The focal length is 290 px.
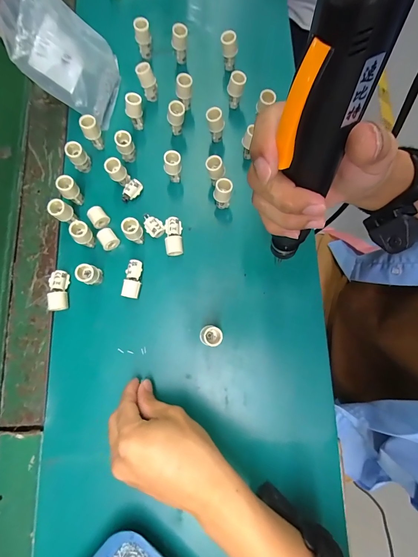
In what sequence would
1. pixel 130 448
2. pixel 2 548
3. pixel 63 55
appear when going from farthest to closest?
1. pixel 63 55
2. pixel 2 548
3. pixel 130 448

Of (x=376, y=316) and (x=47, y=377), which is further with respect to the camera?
(x=376, y=316)

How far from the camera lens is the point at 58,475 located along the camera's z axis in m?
0.297

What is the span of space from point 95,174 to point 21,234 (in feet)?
0.380

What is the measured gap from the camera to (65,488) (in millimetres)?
295

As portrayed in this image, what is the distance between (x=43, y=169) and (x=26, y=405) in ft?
0.922

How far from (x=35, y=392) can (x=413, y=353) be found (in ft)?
1.278

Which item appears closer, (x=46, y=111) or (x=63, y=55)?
(x=63, y=55)

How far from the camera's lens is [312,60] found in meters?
0.119

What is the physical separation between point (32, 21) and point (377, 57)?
14.59 inches

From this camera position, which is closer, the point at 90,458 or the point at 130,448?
the point at 130,448

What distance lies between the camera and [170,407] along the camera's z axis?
0.262 m

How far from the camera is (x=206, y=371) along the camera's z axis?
1.040 feet

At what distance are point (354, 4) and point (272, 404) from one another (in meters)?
0.310

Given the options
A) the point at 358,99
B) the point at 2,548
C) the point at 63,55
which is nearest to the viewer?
the point at 358,99

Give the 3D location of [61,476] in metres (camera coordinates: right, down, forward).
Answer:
(-0.150, 0.202, 0.297)

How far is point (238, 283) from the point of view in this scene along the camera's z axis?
34.0 cm

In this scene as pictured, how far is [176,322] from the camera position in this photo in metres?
0.333

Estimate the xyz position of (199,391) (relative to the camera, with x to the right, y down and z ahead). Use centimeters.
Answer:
(-1.0, 12.2, 31.5)

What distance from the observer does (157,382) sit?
31.6 cm

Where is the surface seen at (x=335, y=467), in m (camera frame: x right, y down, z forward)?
(0.129, 0.192, 0.297)

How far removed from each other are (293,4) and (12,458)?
0.911 m

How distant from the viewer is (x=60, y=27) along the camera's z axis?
1.086ft
